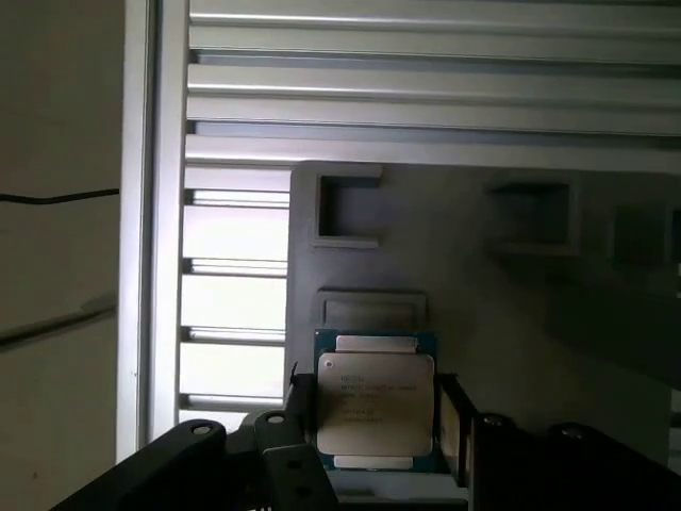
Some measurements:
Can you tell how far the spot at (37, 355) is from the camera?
1083 millimeters

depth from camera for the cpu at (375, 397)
151 millimeters

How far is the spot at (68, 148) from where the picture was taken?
1057 millimeters

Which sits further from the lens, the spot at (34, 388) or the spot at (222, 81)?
The spot at (34, 388)

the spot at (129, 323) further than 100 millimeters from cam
Yes

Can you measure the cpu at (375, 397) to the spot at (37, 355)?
1245 millimeters

